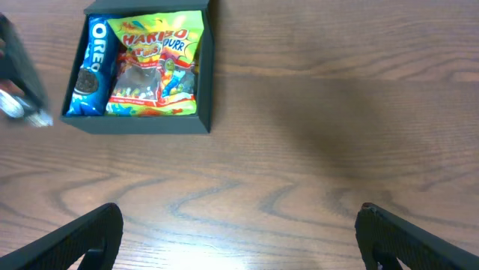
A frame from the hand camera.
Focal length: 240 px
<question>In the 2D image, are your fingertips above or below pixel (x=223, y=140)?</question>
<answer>below</answer>
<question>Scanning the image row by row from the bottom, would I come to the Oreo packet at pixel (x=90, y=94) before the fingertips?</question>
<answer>no</answer>
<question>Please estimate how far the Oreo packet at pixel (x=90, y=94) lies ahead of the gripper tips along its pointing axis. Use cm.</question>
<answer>25.3 cm</answer>
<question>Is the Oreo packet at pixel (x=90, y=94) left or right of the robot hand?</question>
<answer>left</answer>
